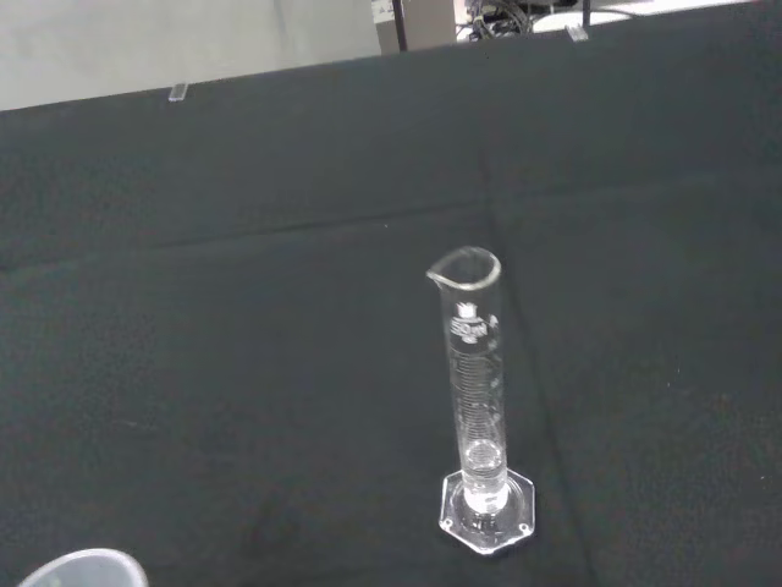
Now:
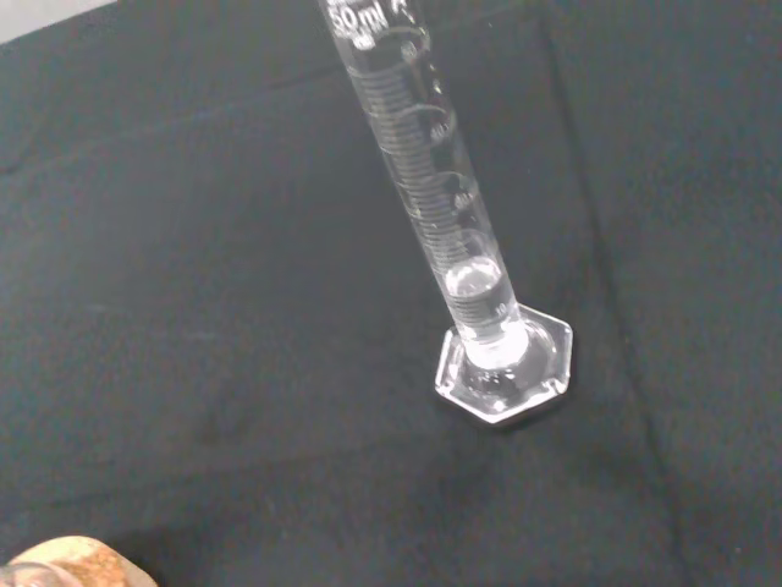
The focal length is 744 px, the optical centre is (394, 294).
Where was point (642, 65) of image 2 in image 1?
[569, 272]
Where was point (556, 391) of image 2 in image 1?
[526, 533]
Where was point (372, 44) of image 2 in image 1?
[474, 342]
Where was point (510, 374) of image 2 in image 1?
[493, 517]
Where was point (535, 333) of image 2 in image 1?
[512, 488]
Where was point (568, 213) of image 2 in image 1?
[524, 389]
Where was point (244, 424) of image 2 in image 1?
[285, 541]
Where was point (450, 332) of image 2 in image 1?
[446, 479]
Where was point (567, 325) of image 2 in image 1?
[532, 483]
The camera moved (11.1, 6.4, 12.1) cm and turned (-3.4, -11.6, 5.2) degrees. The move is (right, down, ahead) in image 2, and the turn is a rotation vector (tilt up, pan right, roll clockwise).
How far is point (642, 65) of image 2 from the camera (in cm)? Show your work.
In image 1: (569, 272)
Lens distortion: small
Without the rotation = (569, 272) rotated by (3.4, 11.6, -5.2) degrees = (734, 200)
Disparity in y = 200 - 65 = 135 px
Pixels from centre = 200 - 294 = -94 px
Depth = (focal length * move down - pixels from centre * move ahead) / disparity = (744 * 6.4 - (-94) * 12.1) / 135 = (4761.6 - (-1137.4)) / 135 = 5899 / 135 = 43.7 cm
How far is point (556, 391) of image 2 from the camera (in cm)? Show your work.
In image 1: (526, 533)
Lens distortion: small
Without the rotation = (526, 533) rotated by (3.4, 11.6, -5.2) degrees = (706, 478)
Disparity in x = 706 - 556 = 150 px
Pixels from centre = 706 - 394 = 312 px
Depth = (focal length * move right - pixels from centre * move ahead) / disparity = (744 * 11.1 - 312 * 12.1) / 150 = (8258.4 - 3775.2) / 150 = 4483.2 / 150 = 29.9 cm
